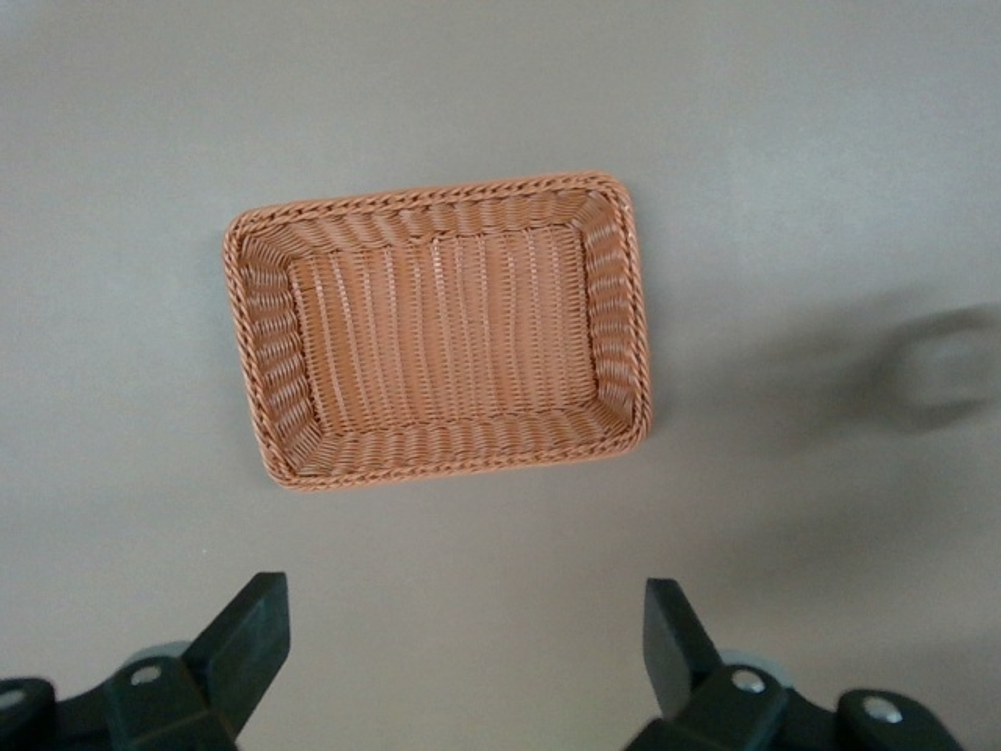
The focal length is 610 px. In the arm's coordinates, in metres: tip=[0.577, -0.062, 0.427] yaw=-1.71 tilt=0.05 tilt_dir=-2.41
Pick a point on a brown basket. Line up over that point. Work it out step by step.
Brown basket: pixel (429, 329)
Spot straight below the gripper: (479, 394)
Gap right in the picture: about -0.046 m
Gap up in the picture: about 0.064 m
Picture right, in the arm's axes = (cos(yaw), sin(yaw)) = (cos(-1.71), sin(-1.71)) = (-0.139, -0.990)
Picture up, in the arm's axes = (-sin(yaw), cos(yaw)) = (0.990, -0.139)
Move = gap right * picture right + gap up * picture up = -0.046 * (-0.139, -0.990) + 0.064 * (0.990, -0.139) = (0.070, 0.037) m
New position = tip + move = (0.577, -0.062) + (0.070, 0.037) = (0.647, -0.025) m
Length of the move = sqrt(0.070^2 + 0.037^2) = 0.079 m
Lined up before moving (within 0.02 m)? 0.079 >= 0.02, so no
